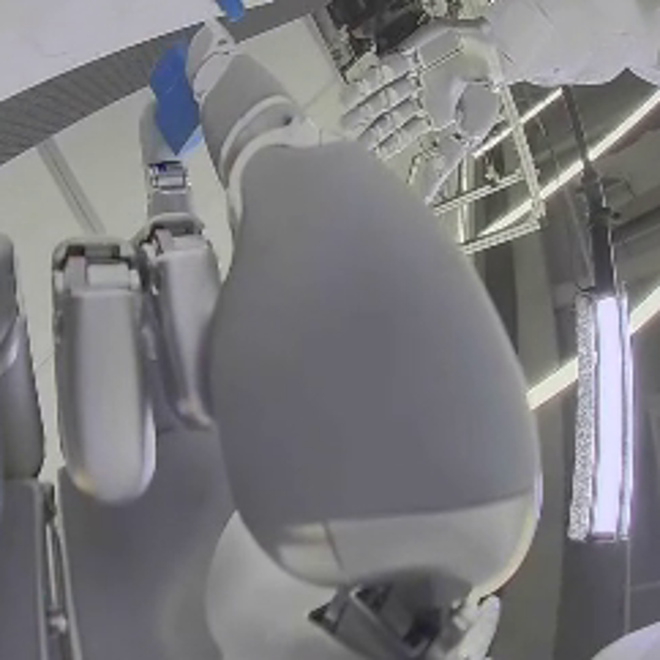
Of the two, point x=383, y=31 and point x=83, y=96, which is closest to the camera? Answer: point x=83, y=96
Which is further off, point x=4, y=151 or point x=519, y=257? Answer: point x=519, y=257
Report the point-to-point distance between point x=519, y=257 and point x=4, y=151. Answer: ~353.6 cm
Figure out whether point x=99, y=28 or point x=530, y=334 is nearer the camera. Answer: point x=99, y=28
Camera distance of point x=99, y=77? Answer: ~21.0 cm
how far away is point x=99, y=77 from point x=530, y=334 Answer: ~294.4 cm
